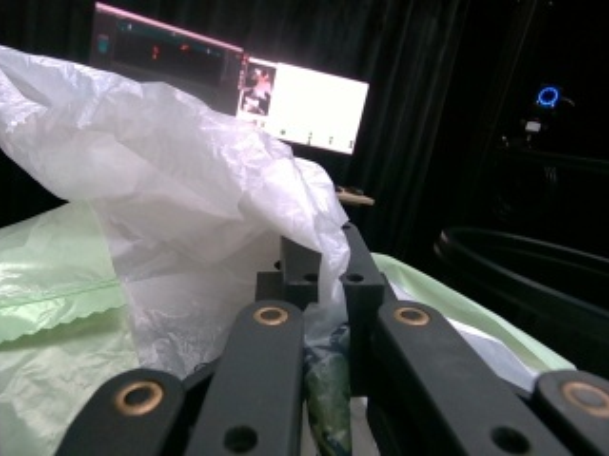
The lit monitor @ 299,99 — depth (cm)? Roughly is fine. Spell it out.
one hundred eighty-nine centimetres
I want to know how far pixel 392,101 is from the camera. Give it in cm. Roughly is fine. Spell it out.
two hundred forty-three centimetres
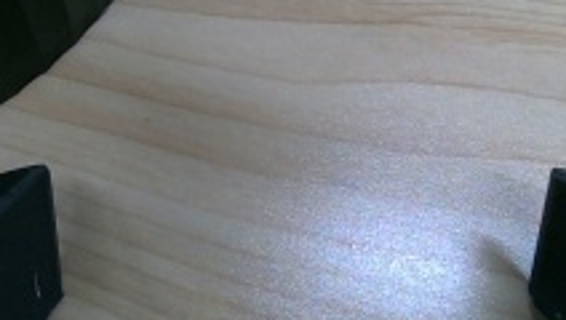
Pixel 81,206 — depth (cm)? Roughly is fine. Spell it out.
ten centimetres
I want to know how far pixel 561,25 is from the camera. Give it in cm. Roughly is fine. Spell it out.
thirteen centimetres
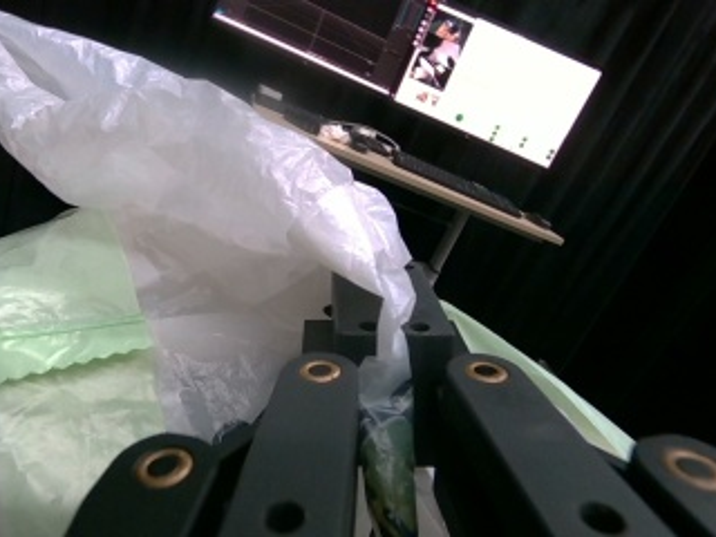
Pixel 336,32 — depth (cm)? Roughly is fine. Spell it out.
one hundred forty-nine centimetres
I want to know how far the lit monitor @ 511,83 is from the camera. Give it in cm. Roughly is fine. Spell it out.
one hundred sixty centimetres
